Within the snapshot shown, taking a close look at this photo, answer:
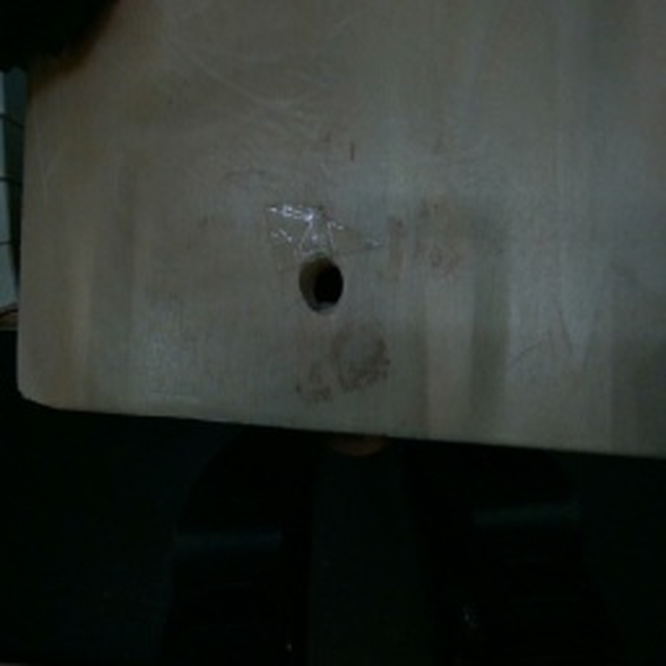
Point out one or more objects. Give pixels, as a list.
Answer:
- small stub [360, 446]

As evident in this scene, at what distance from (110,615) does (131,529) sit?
0.105ft

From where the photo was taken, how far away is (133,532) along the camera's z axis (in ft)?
0.611

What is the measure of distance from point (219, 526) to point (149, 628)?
14.9 centimetres

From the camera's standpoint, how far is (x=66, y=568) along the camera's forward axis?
0.632 ft

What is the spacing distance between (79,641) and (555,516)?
21.5 cm

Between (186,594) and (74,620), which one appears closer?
(186,594)

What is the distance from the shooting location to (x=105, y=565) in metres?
0.189

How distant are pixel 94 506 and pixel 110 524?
0.034ft

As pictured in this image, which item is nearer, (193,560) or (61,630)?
(193,560)

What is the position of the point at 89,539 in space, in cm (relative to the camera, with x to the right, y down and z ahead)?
(-11.4, 7.3, 19.1)

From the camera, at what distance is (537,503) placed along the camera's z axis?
72mm

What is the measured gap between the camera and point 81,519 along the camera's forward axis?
19.2 centimetres

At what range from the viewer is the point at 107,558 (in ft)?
0.618

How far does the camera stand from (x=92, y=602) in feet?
0.621

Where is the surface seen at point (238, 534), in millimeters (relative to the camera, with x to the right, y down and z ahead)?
(-17, 26, 71)

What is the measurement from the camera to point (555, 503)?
0.072 metres
